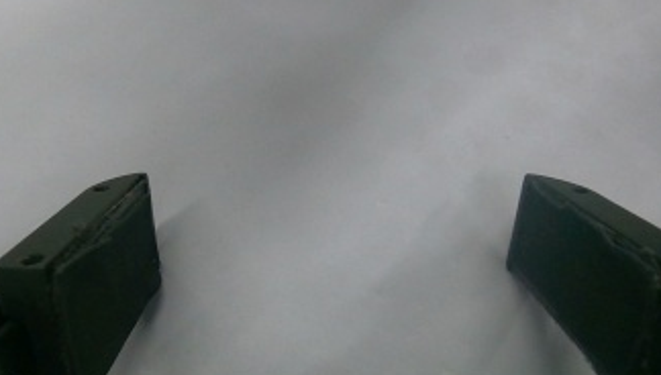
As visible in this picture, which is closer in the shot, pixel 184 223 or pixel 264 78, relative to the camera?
pixel 184 223

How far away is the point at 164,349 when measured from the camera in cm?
9.0

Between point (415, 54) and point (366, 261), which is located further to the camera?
point (415, 54)

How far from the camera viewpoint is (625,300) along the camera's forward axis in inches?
2.67

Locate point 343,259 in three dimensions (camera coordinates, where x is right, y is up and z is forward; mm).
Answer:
(3, -17, 102)

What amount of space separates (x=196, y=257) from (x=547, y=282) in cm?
7.3

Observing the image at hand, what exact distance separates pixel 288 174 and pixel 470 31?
0.240 ft

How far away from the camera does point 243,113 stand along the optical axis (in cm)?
11.9

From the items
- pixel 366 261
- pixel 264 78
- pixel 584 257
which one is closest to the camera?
pixel 584 257

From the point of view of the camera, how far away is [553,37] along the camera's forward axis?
0.138 m

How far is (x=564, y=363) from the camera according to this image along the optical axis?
0.313 ft

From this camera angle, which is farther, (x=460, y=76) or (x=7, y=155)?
(x=460, y=76)

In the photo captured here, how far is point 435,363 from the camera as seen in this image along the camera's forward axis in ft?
0.306

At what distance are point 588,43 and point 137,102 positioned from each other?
13.2 centimetres

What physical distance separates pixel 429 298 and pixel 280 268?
34mm

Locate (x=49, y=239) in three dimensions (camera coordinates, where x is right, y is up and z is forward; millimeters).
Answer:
(-42, -8, 63)

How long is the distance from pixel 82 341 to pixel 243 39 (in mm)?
95

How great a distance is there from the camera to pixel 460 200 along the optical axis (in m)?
0.111

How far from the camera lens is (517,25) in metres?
0.140

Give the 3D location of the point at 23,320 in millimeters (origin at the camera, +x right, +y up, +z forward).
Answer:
(-42, -18, 57)

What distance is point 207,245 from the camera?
0.101m

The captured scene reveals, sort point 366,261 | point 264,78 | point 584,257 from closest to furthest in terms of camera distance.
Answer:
point 584,257, point 366,261, point 264,78

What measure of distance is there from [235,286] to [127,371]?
2.8 centimetres
